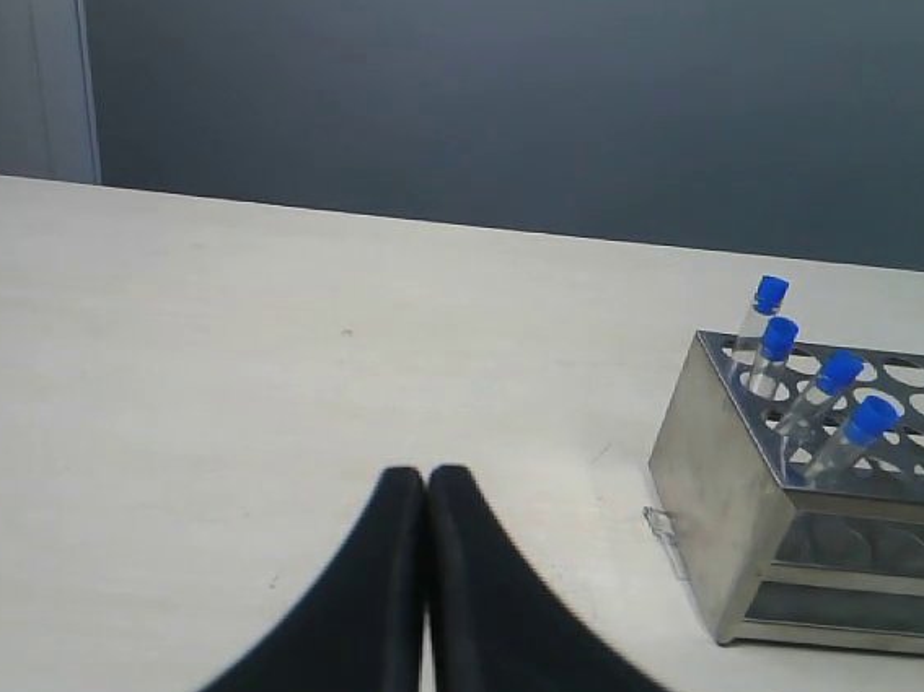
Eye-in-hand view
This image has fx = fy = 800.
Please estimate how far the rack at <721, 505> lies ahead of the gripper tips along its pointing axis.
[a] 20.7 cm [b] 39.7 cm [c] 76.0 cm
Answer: a
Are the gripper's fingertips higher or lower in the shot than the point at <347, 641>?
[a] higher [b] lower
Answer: a
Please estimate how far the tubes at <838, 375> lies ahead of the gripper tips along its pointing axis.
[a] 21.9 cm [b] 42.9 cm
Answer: a
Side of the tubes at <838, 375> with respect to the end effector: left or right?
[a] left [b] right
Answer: b
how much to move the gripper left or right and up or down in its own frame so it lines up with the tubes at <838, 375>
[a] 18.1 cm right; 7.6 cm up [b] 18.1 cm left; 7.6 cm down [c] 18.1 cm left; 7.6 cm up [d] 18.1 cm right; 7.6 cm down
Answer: d
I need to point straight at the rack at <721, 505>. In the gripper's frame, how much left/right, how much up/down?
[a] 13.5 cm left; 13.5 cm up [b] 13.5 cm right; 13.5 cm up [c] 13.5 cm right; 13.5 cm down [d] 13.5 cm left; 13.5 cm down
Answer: c
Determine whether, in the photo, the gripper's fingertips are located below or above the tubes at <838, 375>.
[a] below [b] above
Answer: a
